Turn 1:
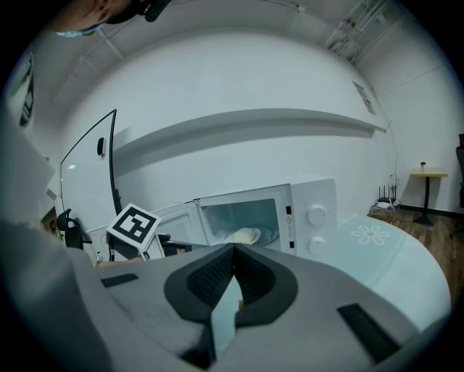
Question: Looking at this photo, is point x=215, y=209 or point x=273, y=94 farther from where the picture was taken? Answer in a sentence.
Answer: The farther one is point x=273, y=94.

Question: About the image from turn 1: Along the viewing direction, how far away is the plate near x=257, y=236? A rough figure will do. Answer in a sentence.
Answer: I'd estimate 382mm.

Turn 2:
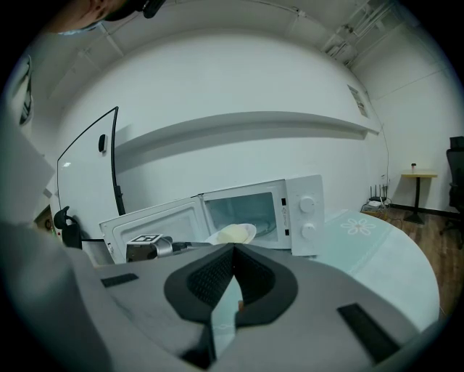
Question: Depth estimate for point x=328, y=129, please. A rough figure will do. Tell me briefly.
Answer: Estimated at 951mm.

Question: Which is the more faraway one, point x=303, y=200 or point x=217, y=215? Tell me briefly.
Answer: point x=217, y=215

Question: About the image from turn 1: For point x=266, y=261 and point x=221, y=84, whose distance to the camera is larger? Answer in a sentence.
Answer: It's point x=221, y=84.

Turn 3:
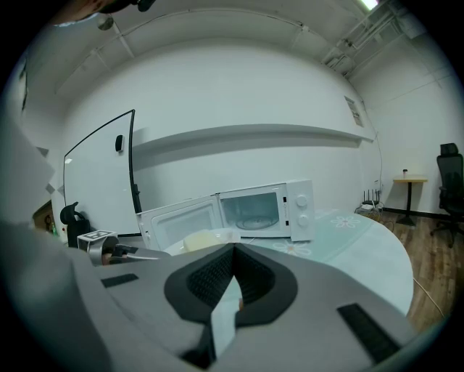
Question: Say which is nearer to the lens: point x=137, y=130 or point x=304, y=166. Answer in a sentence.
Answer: Point x=137, y=130 is the nearer one.

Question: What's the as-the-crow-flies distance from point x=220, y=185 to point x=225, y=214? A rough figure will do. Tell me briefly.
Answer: Roughly 376mm.

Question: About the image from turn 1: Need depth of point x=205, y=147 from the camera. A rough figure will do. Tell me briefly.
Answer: Close to 765mm.

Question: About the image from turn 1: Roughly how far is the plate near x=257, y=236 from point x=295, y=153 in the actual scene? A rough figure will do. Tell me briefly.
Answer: 763mm

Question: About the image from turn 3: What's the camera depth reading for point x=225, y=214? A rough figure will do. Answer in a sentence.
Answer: It's about 586mm away.

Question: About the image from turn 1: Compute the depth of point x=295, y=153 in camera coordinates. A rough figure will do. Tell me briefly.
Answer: Somewhere near 821mm.

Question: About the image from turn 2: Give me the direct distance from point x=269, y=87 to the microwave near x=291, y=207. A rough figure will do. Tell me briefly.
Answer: roughly 968mm

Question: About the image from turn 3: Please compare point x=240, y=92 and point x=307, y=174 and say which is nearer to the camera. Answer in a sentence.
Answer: Point x=240, y=92 is closer to the camera.

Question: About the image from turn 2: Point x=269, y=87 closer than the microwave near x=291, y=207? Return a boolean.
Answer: false

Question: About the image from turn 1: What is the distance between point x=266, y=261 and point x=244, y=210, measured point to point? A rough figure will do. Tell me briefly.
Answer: Around 549mm.

